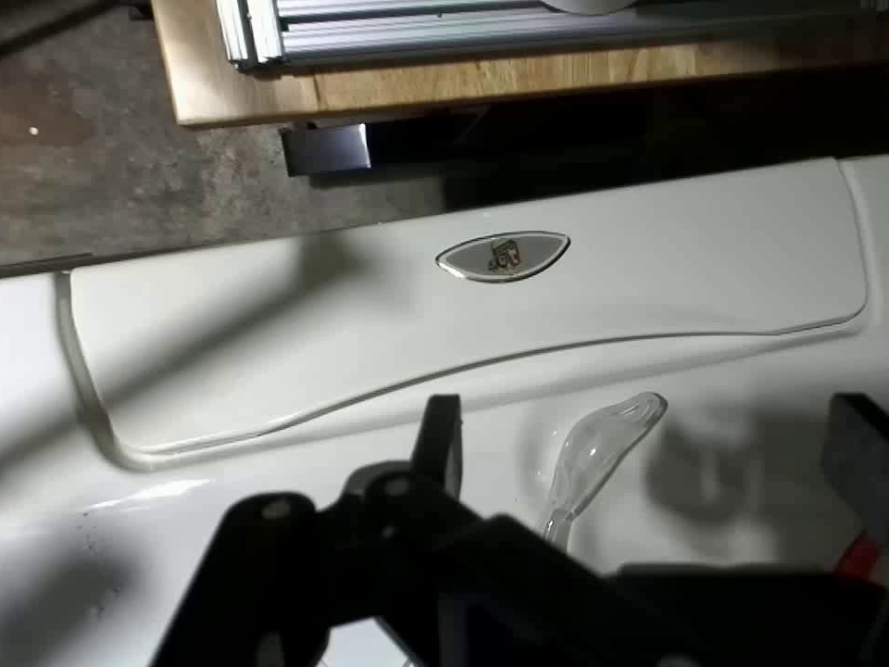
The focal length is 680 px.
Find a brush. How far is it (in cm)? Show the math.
Location: (603, 450)
Edge pixels: (565, 438), (612, 473)
Span in pixels = sqrt((612 - 565)^2 + (473 - 438)^2) = 59 px
Real span: about 4.0 cm
Depth = focal length * real span / span in pixels = 680 * 4.0 / 59 = 46.1 cm
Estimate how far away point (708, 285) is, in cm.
49.8
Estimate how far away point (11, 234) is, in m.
1.210
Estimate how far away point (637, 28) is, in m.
0.519
